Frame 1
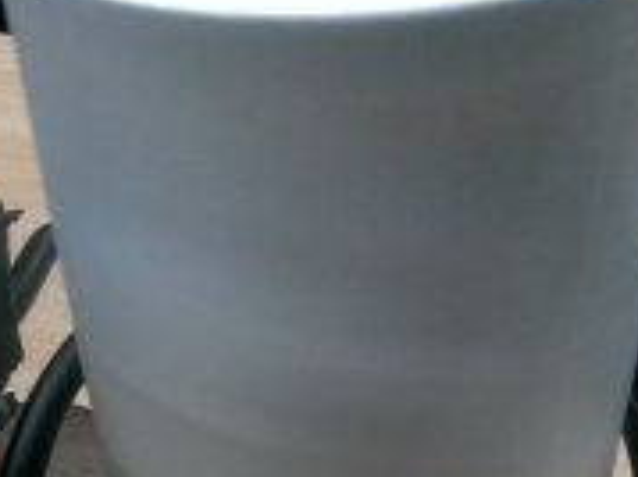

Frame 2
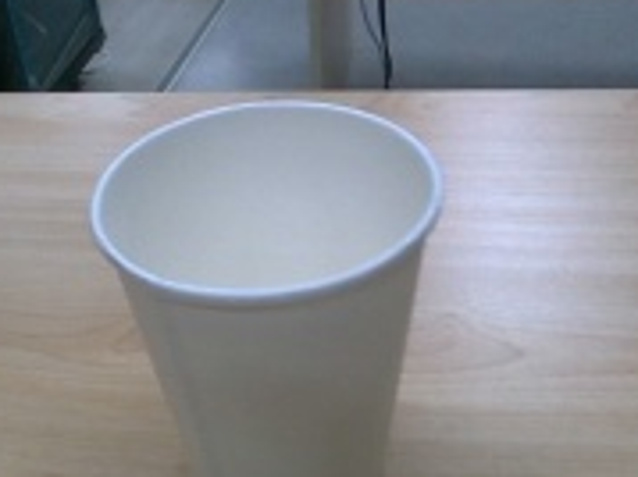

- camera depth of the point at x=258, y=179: 20 cm
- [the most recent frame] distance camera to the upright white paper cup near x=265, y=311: 14 cm
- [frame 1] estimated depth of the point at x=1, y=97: 41 cm
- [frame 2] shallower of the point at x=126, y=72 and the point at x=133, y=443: The point at x=133, y=443
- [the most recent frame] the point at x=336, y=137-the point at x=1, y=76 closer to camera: The point at x=336, y=137
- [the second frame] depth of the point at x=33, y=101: 41 cm
